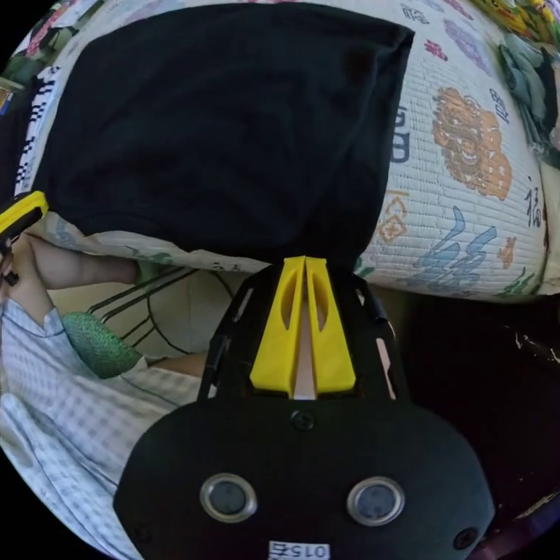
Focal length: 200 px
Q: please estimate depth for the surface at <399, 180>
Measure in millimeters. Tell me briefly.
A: The surface at <399, 180> lies at roughly 197 mm from the camera.
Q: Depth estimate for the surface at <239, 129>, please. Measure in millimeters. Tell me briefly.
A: Along the camera's viewing axis, the surface at <239, 129> is 193 mm out.
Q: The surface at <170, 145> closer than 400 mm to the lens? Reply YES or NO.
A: YES
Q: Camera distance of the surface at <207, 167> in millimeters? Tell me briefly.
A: The z-distance from the camera to the surface at <207, 167> is 208 mm.
